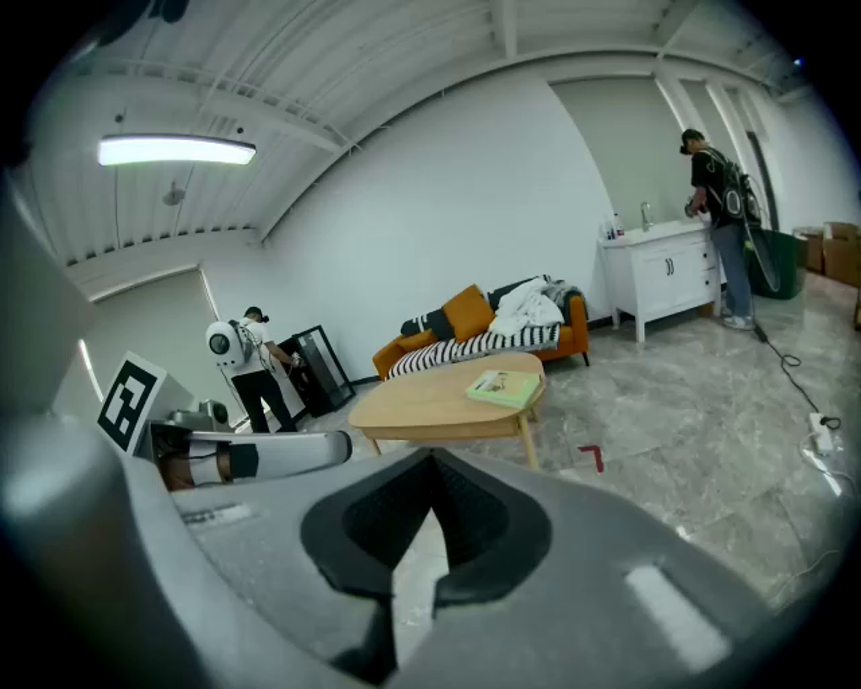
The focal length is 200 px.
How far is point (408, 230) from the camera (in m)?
1.885
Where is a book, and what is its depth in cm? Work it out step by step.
Location: (506, 389)
Endpoints: (467, 389), (540, 392)
Size in pixels = sqrt((540 - 467)^2 + (392 - 389)^2) = 73 px
Physical size ≈ 26.0 cm
Distance from the camera = focal length * physical size / size in pixels = 200 * 26.0 / 73 = 71.2 cm
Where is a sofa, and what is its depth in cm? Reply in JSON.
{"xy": [468, 311], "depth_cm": 169.5}
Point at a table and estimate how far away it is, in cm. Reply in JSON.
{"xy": [420, 409], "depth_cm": 82.4}
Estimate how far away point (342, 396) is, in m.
2.483
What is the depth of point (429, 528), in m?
0.725
